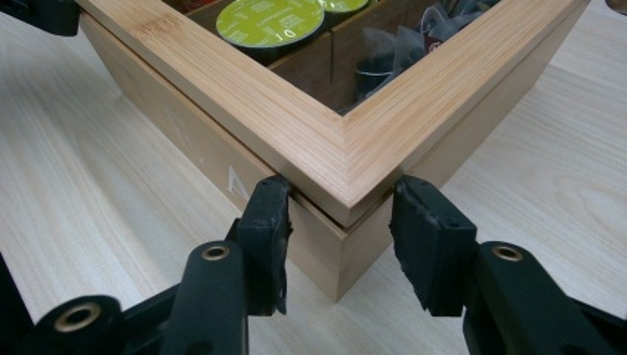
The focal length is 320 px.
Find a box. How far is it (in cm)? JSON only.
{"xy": [414, 141], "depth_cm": 8.8}
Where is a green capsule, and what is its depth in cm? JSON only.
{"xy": [269, 22], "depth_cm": 15.2}
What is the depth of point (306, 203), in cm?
9.3
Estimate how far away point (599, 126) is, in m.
0.220
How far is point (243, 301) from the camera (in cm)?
5.5
